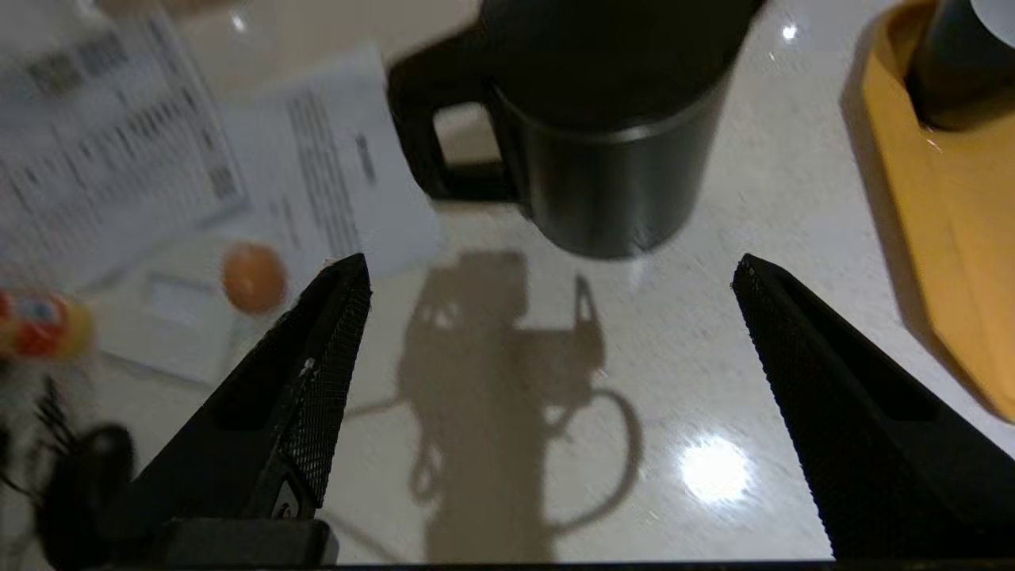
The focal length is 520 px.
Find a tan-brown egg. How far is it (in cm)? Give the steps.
Location: (251, 264)
Edge pixels: (253, 243), (253, 312)
Apparent span = 312 - 243 = 69 px
Physical span ≈ 5.6 cm
Distance from the camera = focal length × physical span / apparent span = 520 × 5.6 / 69 = 42.2 cm
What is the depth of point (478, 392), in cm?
39.2
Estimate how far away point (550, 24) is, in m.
0.205
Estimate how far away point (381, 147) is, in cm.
44.8
